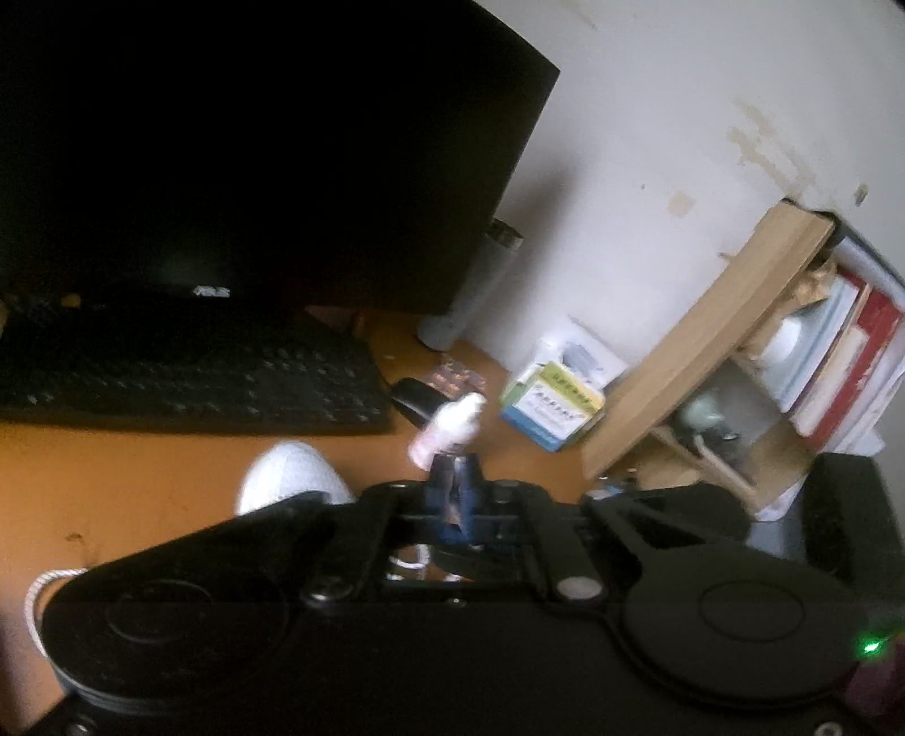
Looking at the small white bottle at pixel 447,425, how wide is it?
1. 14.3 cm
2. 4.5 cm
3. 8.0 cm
2
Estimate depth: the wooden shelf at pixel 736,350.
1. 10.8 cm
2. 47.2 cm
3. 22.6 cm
2
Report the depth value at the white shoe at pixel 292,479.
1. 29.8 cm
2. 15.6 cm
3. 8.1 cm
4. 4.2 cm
1
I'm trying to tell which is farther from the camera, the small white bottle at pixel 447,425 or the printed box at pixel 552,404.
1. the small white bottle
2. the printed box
2
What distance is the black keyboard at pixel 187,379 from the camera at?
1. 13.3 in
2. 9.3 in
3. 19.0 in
1
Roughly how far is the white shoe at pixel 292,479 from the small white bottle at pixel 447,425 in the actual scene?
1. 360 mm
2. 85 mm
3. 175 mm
3
